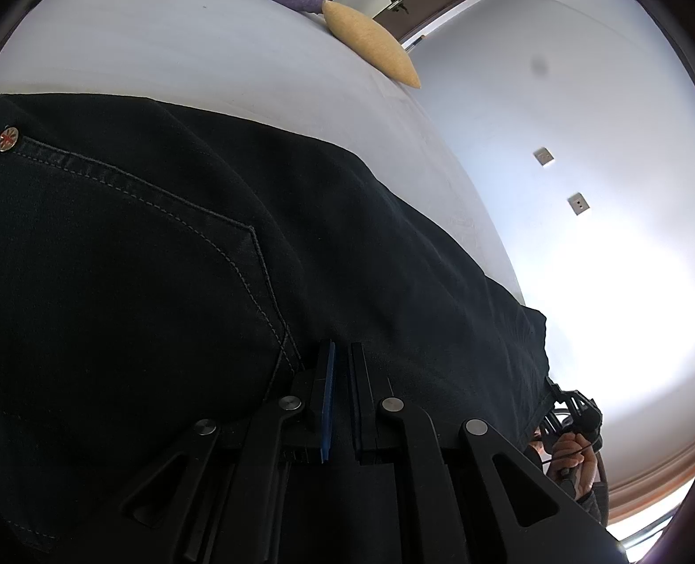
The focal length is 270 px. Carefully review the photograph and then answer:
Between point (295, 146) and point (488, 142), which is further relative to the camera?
point (488, 142)

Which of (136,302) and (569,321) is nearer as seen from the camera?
(136,302)

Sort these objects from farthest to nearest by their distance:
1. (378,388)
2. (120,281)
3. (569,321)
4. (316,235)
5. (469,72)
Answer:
(469,72) > (569,321) > (316,235) > (378,388) > (120,281)

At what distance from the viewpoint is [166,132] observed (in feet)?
0.26

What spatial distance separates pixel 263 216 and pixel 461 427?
10.4 centimetres

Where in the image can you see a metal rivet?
[8, 139]

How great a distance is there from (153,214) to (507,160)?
1.79 meters

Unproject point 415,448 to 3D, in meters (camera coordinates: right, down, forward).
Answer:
(0.017, 0.042, 0.058)

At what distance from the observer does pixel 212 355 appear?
8.1cm

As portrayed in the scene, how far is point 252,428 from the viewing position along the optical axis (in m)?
0.06

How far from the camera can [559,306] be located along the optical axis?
1164 millimetres

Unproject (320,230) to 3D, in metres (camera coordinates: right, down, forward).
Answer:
(-0.013, -0.026, 0.135)

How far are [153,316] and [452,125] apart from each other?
2.15m

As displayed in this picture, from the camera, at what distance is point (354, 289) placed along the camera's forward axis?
0.465 feet

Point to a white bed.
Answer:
(214, 54)

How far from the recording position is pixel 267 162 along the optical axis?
12.4 cm

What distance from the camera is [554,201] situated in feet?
3.78

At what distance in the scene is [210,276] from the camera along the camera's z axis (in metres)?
0.09
